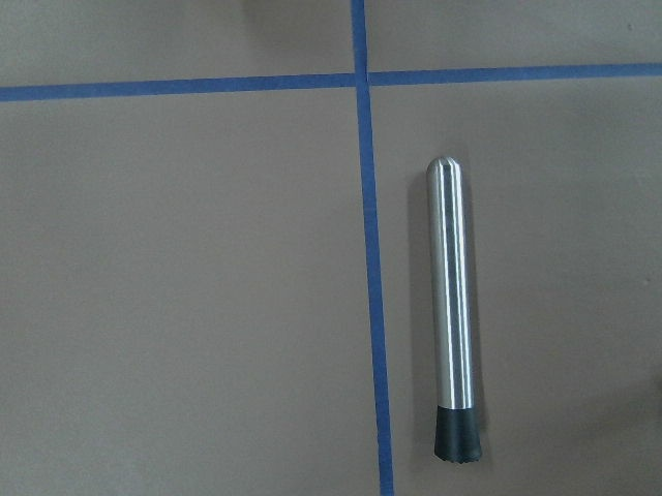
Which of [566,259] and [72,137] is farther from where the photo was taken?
[566,259]

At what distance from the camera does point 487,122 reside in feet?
1.16

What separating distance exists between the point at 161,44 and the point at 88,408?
25.8 cm

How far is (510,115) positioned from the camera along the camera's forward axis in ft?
1.16

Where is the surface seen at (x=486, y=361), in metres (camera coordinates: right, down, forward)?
(0.114, 0.081, 0.353)

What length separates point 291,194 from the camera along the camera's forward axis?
34.2cm

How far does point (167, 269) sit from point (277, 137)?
4.75 inches

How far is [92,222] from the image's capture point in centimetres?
33.2

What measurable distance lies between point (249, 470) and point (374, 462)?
8.9 cm

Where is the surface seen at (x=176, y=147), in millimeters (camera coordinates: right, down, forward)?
(-108, -73, 336)

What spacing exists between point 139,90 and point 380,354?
252 mm

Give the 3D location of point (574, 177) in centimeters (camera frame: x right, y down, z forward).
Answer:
(18.1, -5.5, 35.7)

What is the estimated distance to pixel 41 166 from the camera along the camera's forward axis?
33.0 cm

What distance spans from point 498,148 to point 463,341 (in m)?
0.14

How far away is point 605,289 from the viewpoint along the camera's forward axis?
0.36 metres

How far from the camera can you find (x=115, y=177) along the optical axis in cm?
33.3

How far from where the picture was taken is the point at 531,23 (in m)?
0.35

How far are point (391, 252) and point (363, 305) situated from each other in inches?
1.70

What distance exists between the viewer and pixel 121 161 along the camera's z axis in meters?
0.33

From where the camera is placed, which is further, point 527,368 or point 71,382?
point 527,368
